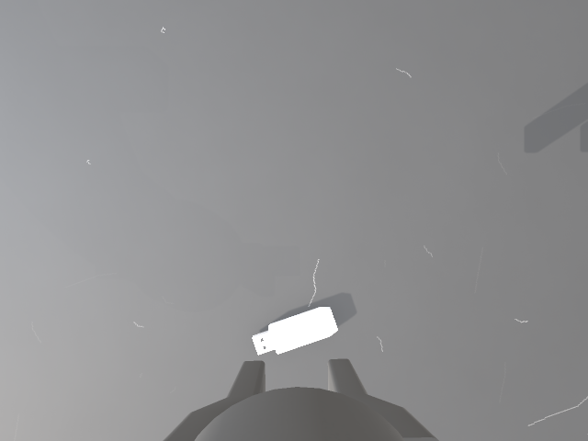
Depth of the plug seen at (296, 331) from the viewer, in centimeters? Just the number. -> 23.5
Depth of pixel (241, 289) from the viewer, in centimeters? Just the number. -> 24.4
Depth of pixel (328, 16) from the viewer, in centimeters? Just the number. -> 24.1
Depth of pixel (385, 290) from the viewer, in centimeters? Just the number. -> 24.4
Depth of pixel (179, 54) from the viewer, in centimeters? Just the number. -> 24.2
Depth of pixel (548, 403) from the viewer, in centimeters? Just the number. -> 24.4
